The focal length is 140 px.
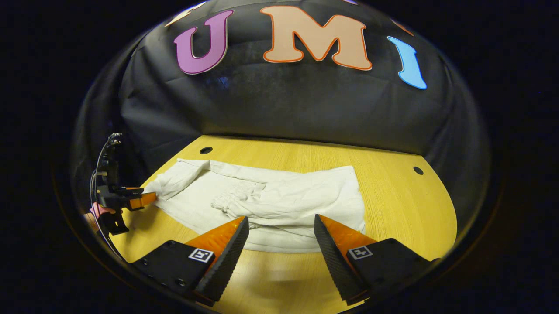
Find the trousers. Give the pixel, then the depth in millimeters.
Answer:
[279,205], 233 millimeters

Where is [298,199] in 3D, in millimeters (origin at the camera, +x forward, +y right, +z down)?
(244, 33, 80)

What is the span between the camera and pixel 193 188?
0.323 meters

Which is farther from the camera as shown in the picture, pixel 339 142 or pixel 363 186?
pixel 339 142

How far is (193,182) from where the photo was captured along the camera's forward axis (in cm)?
34.0

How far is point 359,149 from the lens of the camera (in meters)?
0.494

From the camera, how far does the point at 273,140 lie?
0.550 m

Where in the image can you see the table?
(406, 196)

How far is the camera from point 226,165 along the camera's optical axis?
0.402 metres

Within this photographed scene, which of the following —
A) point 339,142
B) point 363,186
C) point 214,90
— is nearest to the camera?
point 363,186

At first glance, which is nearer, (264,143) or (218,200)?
(218,200)

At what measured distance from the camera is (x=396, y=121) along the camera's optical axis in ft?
1.222

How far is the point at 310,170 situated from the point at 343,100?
27.9cm

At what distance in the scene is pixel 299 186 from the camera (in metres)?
0.284

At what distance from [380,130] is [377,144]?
70 mm

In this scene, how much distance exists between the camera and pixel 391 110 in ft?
1.156

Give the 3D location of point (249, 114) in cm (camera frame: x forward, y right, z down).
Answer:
(47.1, -11.0, -18.8)

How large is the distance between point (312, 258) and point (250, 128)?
19.62 inches

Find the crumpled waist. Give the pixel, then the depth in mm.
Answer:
[236,201], 230 mm

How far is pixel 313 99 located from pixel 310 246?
444 millimetres
